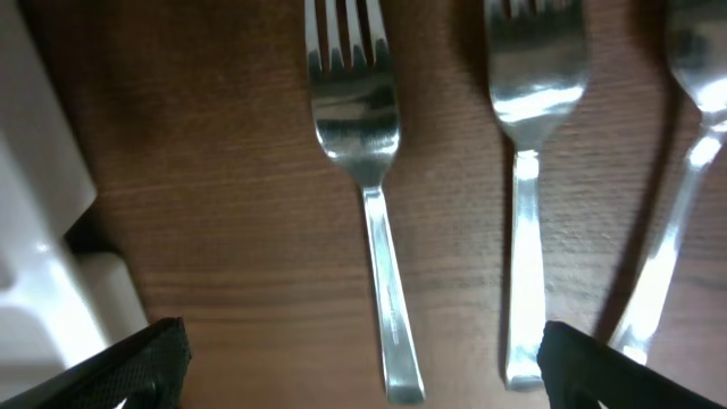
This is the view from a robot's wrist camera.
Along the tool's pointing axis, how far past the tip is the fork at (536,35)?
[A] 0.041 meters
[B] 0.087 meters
A
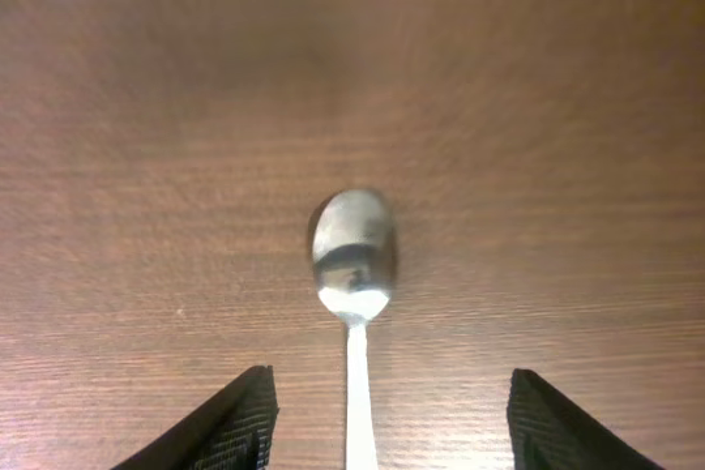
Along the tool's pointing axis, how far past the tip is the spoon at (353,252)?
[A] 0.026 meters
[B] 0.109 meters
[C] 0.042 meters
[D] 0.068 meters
B
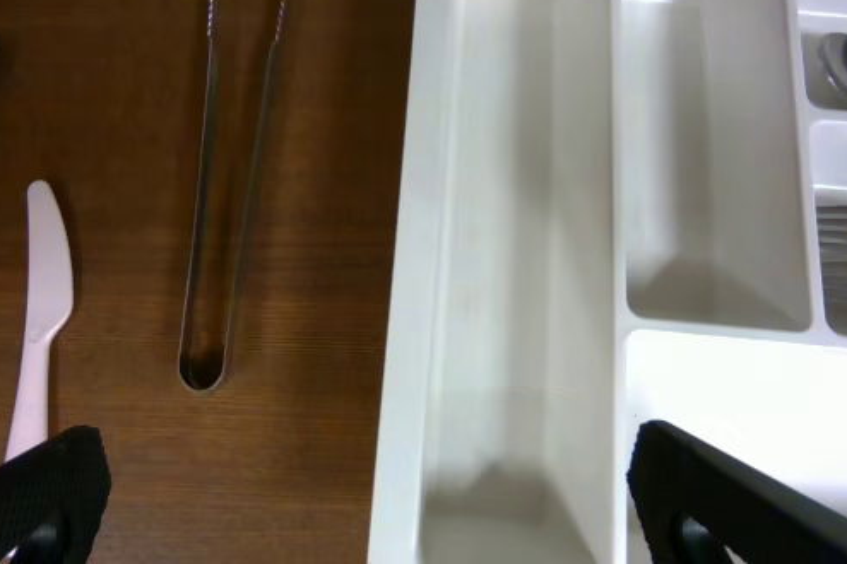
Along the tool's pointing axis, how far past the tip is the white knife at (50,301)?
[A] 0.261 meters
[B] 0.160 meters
B
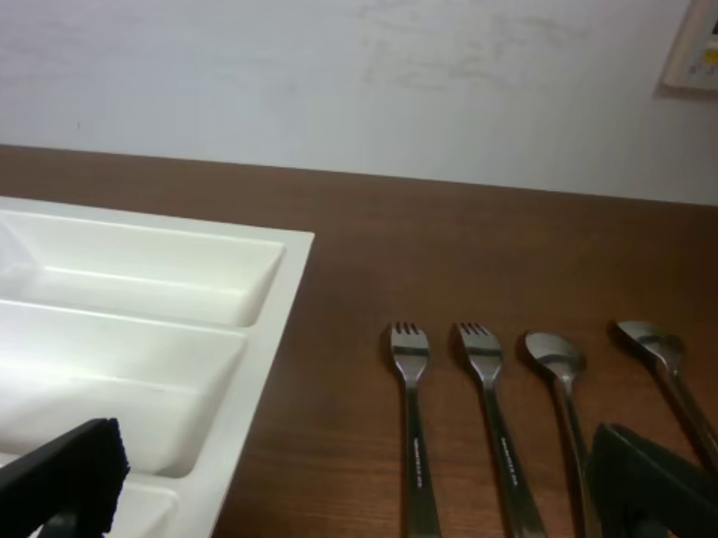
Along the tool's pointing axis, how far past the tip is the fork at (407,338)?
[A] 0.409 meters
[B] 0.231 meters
B
